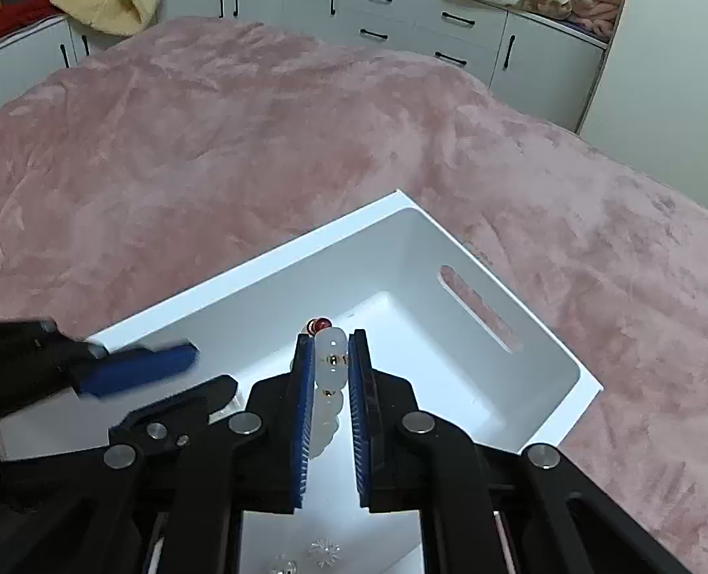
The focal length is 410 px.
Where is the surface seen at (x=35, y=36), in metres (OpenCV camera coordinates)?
(-0.981, -0.739, 0.766)

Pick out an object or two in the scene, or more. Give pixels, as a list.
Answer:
- white bead bracelet (330, 363)

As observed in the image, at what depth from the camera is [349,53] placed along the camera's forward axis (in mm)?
568

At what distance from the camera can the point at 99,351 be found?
14.2 centimetres

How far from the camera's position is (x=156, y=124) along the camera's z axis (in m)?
0.478

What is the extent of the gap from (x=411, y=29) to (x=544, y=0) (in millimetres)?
564

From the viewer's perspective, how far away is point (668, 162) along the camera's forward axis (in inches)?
33.40

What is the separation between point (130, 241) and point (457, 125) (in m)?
0.414

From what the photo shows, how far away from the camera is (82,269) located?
30.7 centimetres

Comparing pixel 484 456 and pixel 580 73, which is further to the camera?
pixel 580 73

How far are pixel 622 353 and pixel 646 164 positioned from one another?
2.982ft

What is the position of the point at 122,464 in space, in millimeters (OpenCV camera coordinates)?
(-45, 37, 65)

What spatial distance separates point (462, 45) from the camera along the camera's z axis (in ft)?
4.190

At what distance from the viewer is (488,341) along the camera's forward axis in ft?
0.871

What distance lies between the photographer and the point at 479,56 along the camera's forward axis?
127.1cm

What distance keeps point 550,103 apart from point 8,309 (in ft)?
5.158

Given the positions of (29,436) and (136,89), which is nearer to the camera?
(29,436)

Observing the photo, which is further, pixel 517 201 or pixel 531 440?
pixel 517 201
